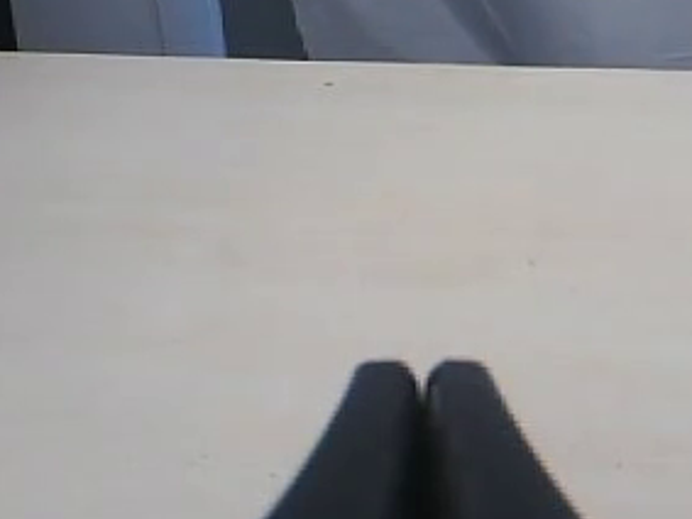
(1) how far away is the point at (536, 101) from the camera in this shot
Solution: About 25.4 inches.
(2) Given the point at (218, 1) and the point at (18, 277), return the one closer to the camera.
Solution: The point at (18, 277).
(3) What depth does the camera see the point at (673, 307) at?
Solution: About 18.9 inches.
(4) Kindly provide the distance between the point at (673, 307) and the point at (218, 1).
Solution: About 26.5 inches.
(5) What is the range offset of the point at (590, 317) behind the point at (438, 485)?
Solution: About 15.2 inches.
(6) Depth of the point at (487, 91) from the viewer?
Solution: About 26.0 inches.
